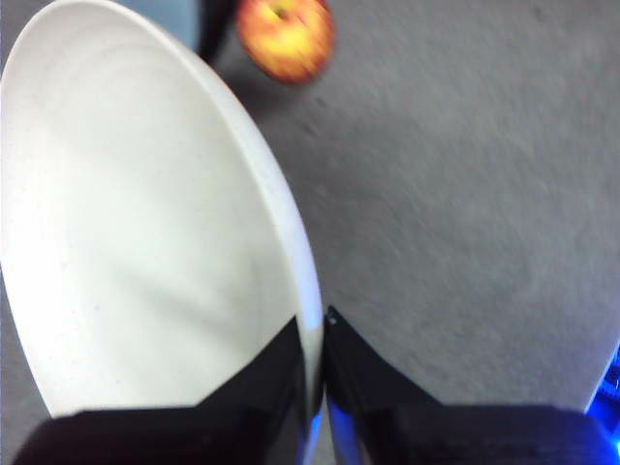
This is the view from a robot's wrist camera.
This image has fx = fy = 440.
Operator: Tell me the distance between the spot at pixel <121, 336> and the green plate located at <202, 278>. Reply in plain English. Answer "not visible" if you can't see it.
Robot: not visible
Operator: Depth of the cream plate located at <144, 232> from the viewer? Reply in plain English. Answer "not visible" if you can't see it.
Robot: Around 7.1 in.
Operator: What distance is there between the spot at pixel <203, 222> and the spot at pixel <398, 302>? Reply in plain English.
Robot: Best guess: 7.6 in.
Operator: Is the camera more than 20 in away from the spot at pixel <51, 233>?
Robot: No.
